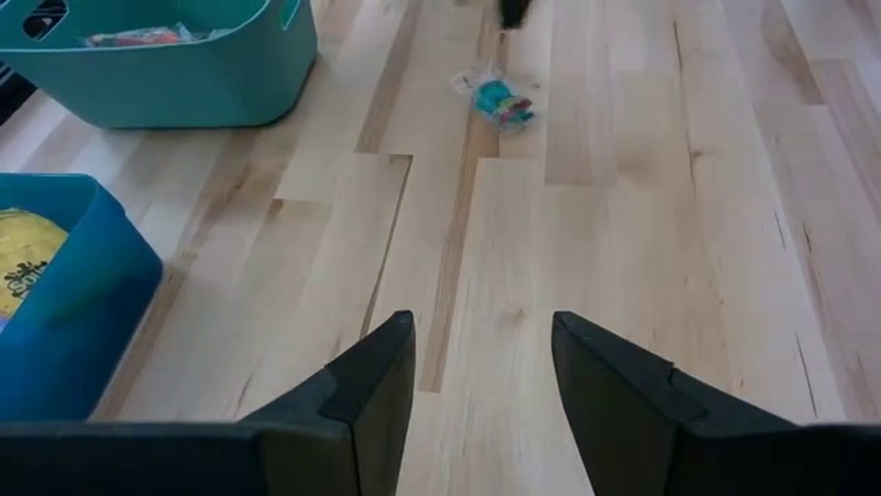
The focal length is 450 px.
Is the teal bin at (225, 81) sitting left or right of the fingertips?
left
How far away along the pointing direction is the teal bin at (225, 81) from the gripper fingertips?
8.3 in
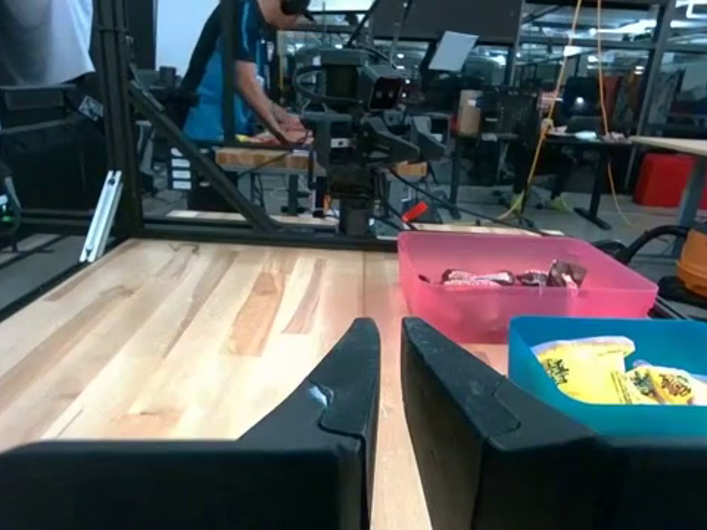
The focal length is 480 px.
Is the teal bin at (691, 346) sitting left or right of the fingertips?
right
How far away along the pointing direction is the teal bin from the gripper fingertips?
10.5 in
